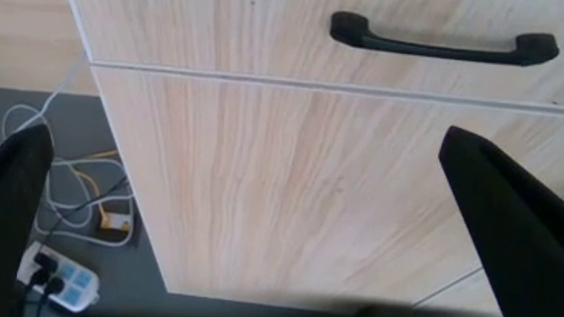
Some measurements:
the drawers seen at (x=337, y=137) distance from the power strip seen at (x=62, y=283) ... 94.2 centimetres
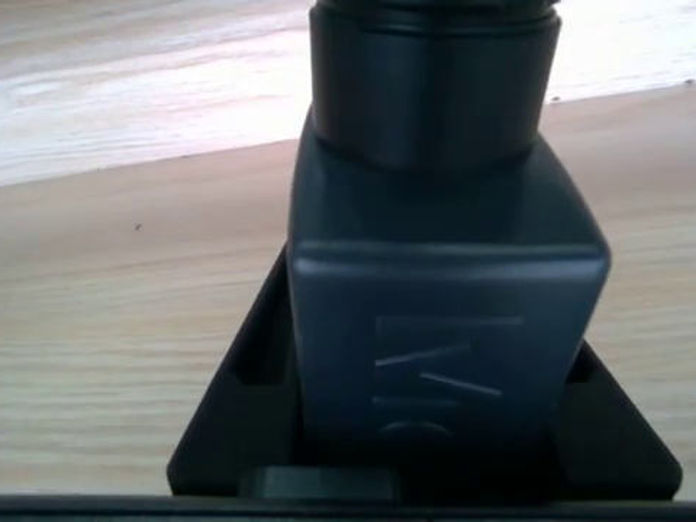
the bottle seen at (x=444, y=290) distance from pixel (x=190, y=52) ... 35.7 centimetres
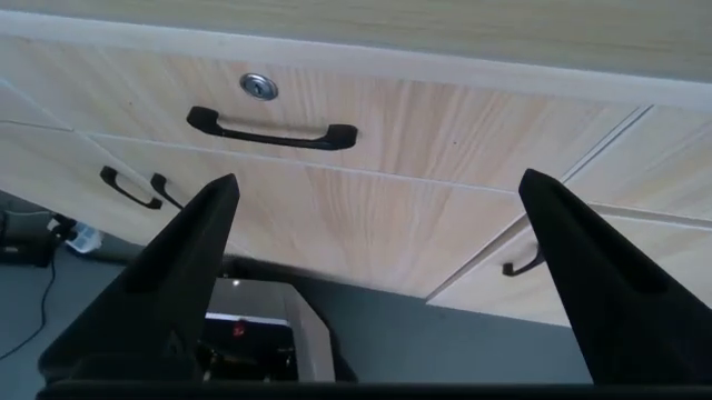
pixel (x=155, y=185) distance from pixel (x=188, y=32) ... 30.1 centimetres
